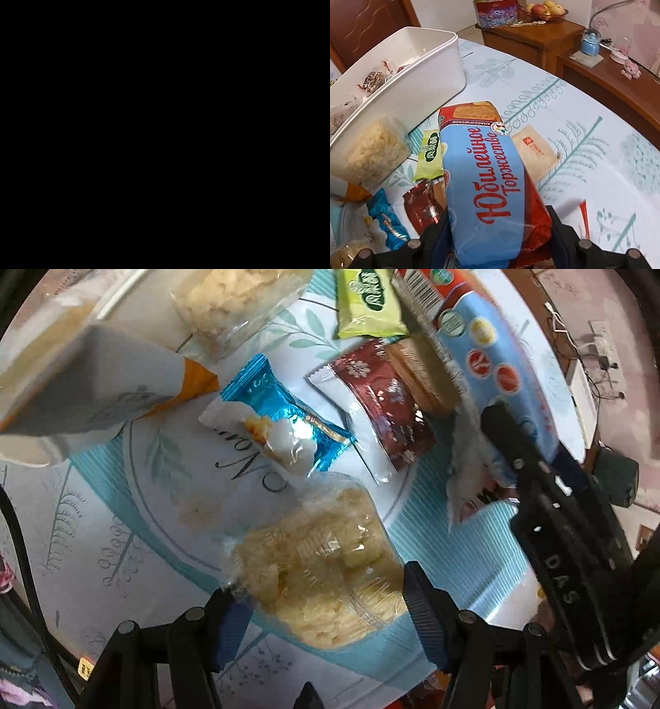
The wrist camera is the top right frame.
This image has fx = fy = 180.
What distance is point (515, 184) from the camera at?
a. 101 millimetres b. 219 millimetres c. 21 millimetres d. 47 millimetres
a.
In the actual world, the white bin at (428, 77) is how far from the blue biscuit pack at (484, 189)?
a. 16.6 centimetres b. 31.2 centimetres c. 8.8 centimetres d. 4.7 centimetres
a.
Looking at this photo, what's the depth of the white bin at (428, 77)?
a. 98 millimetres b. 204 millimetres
b.
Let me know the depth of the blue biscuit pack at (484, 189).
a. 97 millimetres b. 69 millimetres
a.
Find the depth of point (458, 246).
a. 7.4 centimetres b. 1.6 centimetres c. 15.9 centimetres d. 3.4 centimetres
a.
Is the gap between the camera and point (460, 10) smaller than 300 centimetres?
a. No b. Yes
b.
